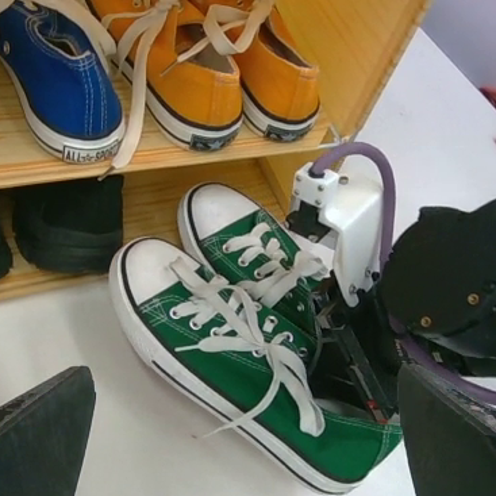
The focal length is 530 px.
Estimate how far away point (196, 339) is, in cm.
37.9
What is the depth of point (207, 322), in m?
0.385
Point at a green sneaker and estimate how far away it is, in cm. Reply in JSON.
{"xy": [231, 354], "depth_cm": 37.8}
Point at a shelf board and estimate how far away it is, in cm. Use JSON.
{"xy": [8, 158], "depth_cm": 35.3}
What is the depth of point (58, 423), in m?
0.124
